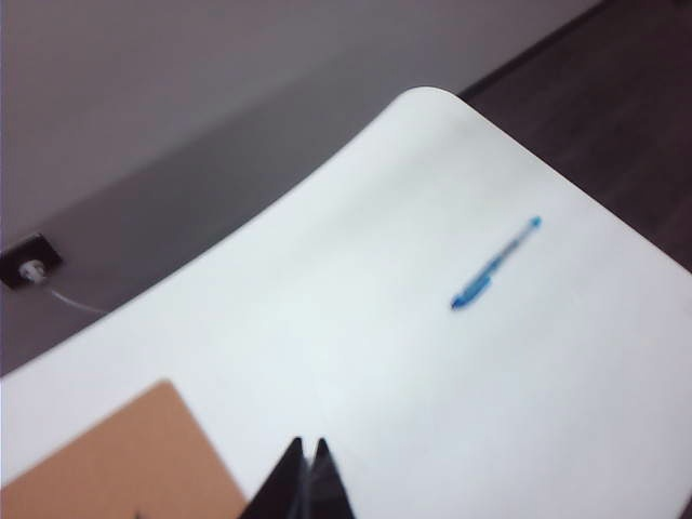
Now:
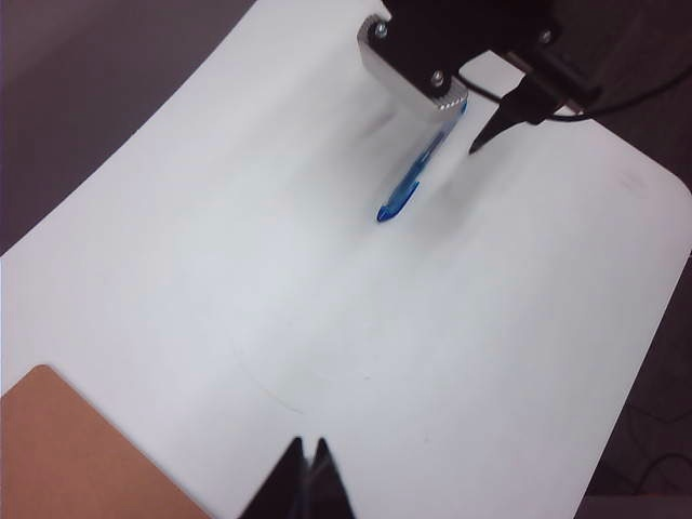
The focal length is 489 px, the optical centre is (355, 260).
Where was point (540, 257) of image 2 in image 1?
[597, 363]
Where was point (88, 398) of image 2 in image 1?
[194, 412]
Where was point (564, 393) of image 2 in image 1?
[611, 494]
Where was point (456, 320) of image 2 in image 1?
[513, 406]
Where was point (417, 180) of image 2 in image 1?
[489, 276]
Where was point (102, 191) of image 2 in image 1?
[234, 250]
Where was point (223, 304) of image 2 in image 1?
[312, 355]
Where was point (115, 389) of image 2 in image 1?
[216, 409]
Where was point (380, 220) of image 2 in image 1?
[454, 307]
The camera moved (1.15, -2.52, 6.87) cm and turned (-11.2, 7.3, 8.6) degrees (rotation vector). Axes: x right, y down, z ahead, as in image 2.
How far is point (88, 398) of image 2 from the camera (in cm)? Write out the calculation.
In image 1: (194, 412)
Lens distortion: small
Without the rotation = (194, 412) rotated by (11.2, -7.3, -8.6) degrees = (149, 344)
Shift in x = 149 − 88 = 61 px
Pixels from centre = 149 − 355 = -206 px
Depth = (focal length × move right − pixels from centre × move ahead) ÷ shift = (489 × 1.15 − (-206) × 6.87) ÷ 61 = (562.35 − (-1415.22)) ÷ 61 = 1977.57 ÷ 61 = 32.4 cm
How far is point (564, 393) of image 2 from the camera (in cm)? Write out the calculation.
In image 1: (611, 494)
Lens distortion: small
Without the rotation = (611, 494) rotated by (11.2, -7.3, -8.6) degrees = (545, 345)
Shift in y = 345 − 393 = -48 px
Pixels from centre = 345 − 260 = 85 px
Depth = (focal length × move down − pixels from centre × move ahead) ÷ shift = (489 × (-2.52) − 85 × 6.87) ÷ (-48) = (-1232.28 − 583.95) ÷ (-48) = -1816.23 ÷ (-48) = 37.8 cm
